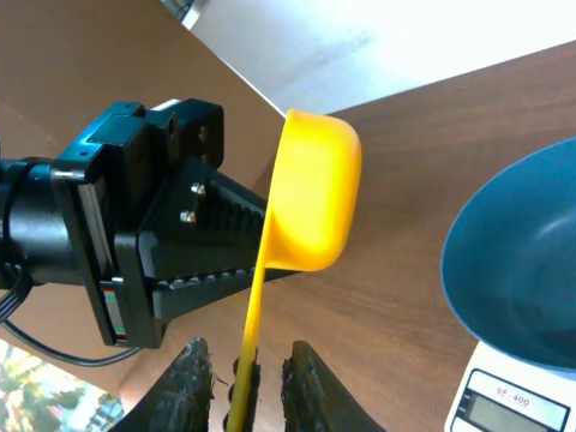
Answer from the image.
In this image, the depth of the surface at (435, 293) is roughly 0.43 m.
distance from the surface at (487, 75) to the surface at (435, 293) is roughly 0.36 m
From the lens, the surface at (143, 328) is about 0.17 m away.
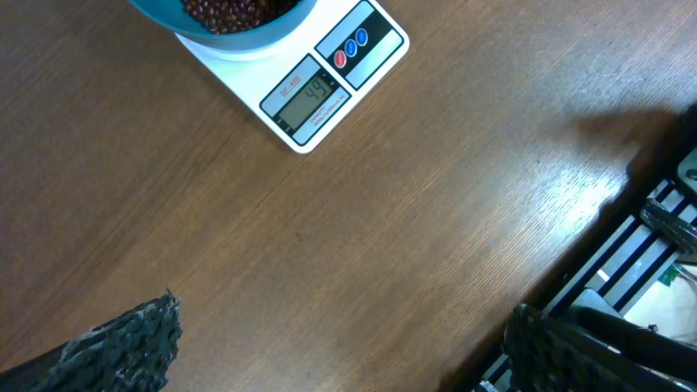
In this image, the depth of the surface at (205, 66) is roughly 0.34 m.
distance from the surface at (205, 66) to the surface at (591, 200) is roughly 0.41 m
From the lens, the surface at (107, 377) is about 0.07 m away.
